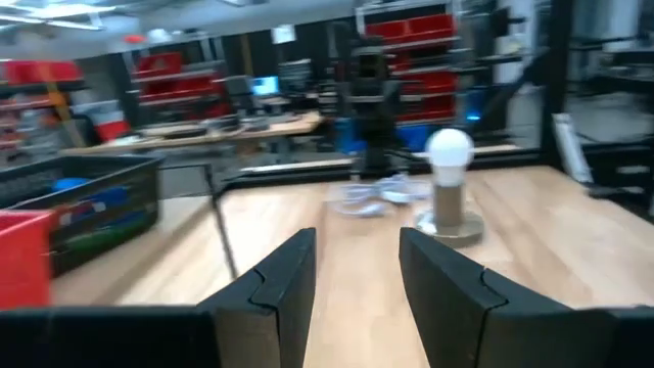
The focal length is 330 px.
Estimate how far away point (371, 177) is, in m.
0.748
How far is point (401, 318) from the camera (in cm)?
34.2
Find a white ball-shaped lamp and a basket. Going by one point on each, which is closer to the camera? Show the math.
White ball-shaped lamp: pixel (451, 146), depth ≈ 43.4 cm
Basket: pixel (24, 224), depth ≈ 31.4 cm
Compare the depths: 31.4 < 43.4
Closer: basket
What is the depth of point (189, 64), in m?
4.873
